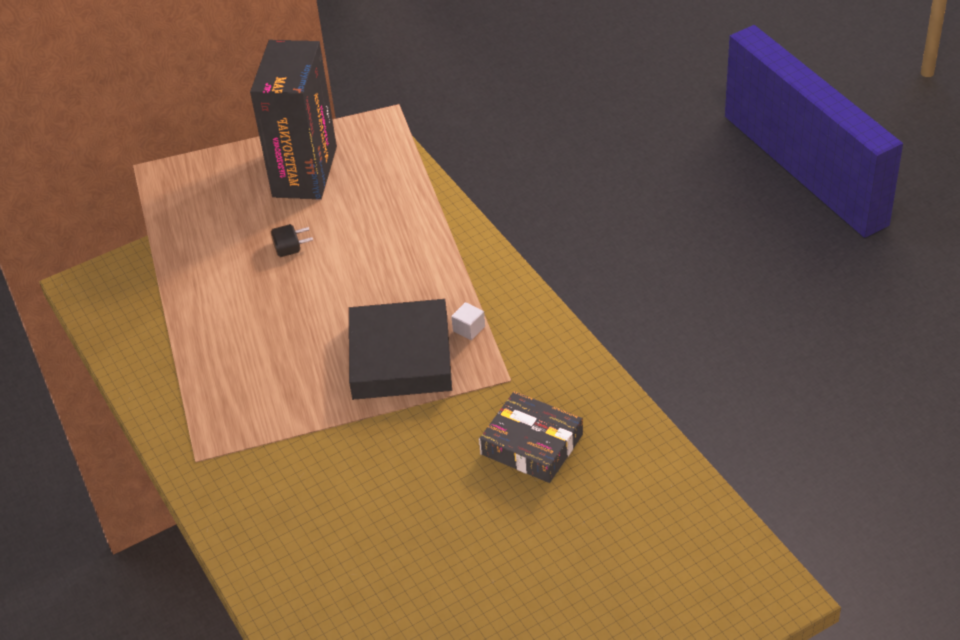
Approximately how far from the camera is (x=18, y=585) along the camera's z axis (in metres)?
2.697

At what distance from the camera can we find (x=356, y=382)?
175.6cm

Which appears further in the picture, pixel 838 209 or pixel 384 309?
pixel 838 209

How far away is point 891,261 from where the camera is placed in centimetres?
309.1

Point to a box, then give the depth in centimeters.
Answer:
(399, 349), 178.5 centimeters

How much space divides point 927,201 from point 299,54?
5.499 ft

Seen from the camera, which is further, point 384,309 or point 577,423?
point 384,309

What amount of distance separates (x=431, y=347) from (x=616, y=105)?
5.853 ft

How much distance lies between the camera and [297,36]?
7.406ft

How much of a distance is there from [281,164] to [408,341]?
32.3 cm

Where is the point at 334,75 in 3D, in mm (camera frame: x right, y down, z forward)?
(-324, -544, 3598)

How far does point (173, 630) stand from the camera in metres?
2.617

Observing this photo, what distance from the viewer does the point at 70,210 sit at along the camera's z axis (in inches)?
88.11

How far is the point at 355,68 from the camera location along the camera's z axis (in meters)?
3.611

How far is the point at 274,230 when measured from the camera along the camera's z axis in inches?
76.30

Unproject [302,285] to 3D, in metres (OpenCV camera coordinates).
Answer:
(-0.209, -0.041, 1.906)

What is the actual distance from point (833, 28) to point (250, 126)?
5.726ft

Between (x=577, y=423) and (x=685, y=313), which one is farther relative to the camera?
(x=685, y=313)
